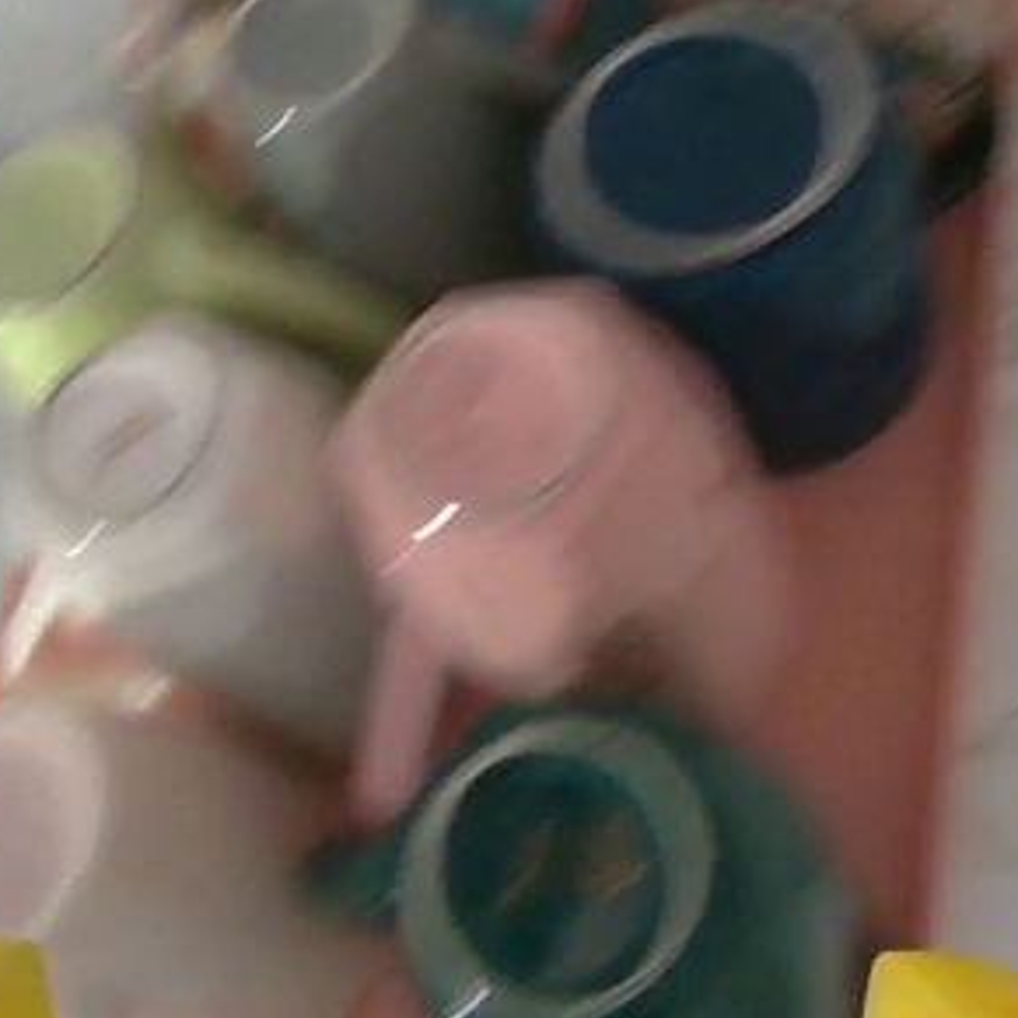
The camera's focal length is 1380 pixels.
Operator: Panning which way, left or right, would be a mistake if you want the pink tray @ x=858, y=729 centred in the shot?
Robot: Left.
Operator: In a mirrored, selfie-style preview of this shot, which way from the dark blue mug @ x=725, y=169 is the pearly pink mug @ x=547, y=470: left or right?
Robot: Right.
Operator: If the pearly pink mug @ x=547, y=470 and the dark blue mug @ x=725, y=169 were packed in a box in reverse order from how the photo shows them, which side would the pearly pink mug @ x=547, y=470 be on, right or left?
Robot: Right.
